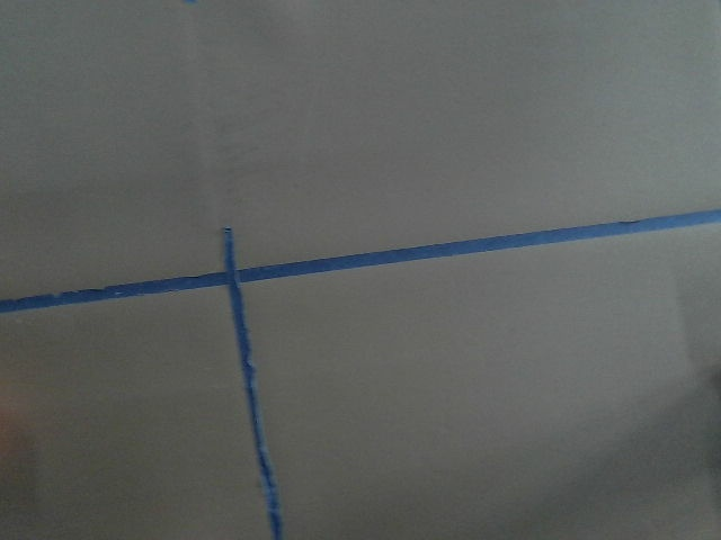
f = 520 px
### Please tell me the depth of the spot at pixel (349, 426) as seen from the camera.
I'd say 40.0 centimetres.

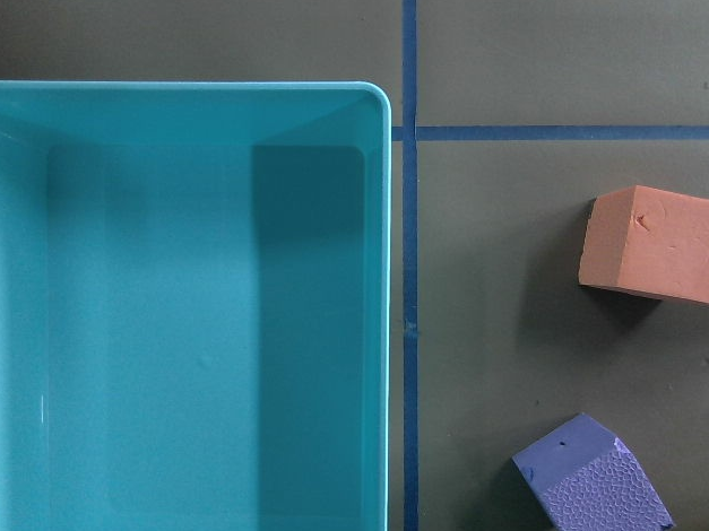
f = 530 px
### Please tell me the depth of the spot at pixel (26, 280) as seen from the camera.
I'd say 34.8 centimetres.

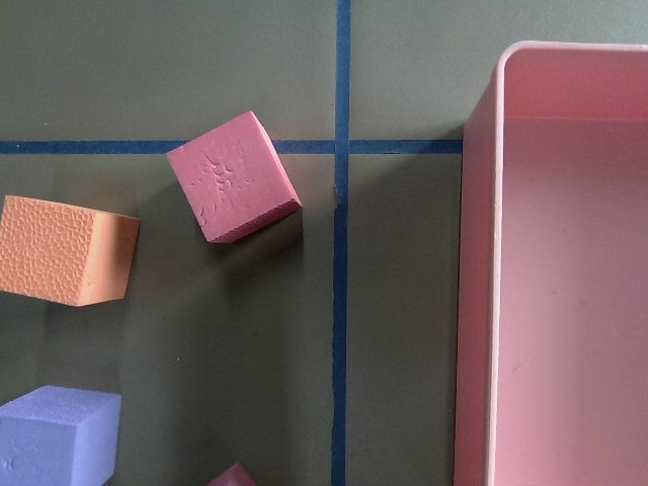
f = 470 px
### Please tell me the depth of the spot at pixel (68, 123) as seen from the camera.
I'd say 35.3 centimetres.

